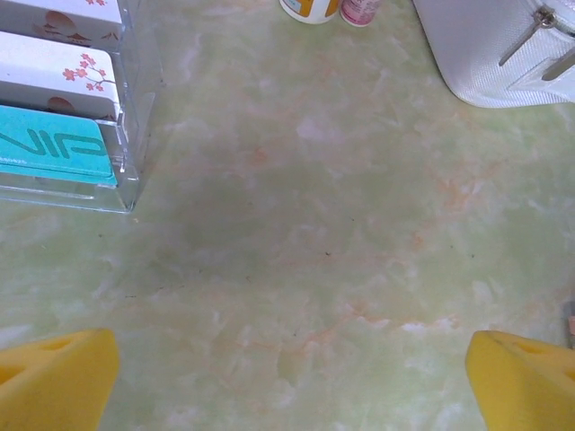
The large white zip case at column 504, row 53 doesn't move. Which way, right or left, does the teal card at column 42, row 144 need to travel in the image to reach it?
a. right b. left
Answer: a
Would a 5.4 centimeters advance of the gripper push its fingertips past the spot where they're even with the teal card at column 42, row 144?
a. Yes b. No
Answer: b
Tell me whether the large white zip case at column 504, row 53 needs to go down or up in the image to reach the teal card at column 42, row 144.
a. down b. up
Answer: a
would the gripper's fingertips end up beyond the large white zip case at column 504, row 53 after going 8 centimeters forward?
a. No b. Yes
Answer: a
